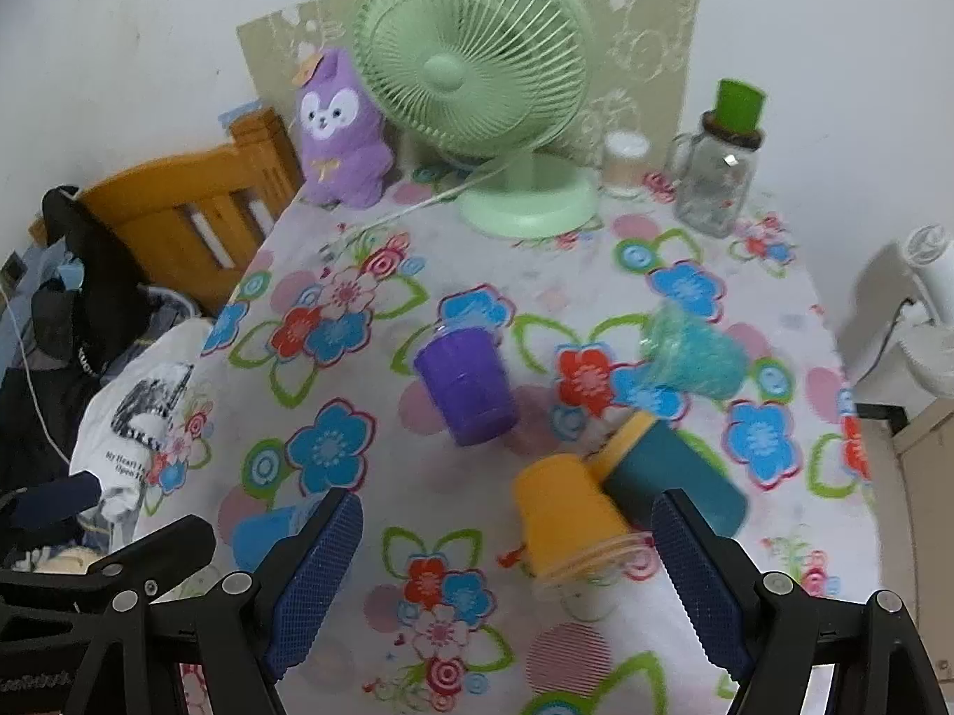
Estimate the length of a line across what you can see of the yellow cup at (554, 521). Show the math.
True span ≈ 6.0 cm
Endpoints: (523, 531), (613, 503)
Span in pixels = √((613 − 523)² + (531 − 503)²) = 94 px
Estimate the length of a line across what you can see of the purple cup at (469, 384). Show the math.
True span ≈ 5.8 cm
Endpoints: (434, 403), (503, 367)
Span in pixels = √((503 − 434)² + (403 − 367)²) = 78 px
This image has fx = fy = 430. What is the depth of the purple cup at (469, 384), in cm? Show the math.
Distance = focal length × true span ÷ span in pixels = 430 × 5.8 ÷ 78 = 32.0 cm
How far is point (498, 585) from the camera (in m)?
0.284
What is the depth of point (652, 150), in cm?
51.2
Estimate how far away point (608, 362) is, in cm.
37.6
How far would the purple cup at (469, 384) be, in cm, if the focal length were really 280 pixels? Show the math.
Distance = focal length × true span ÷ span in pixels = 280 × 5.8 ÷ 78 = 20.8 cm
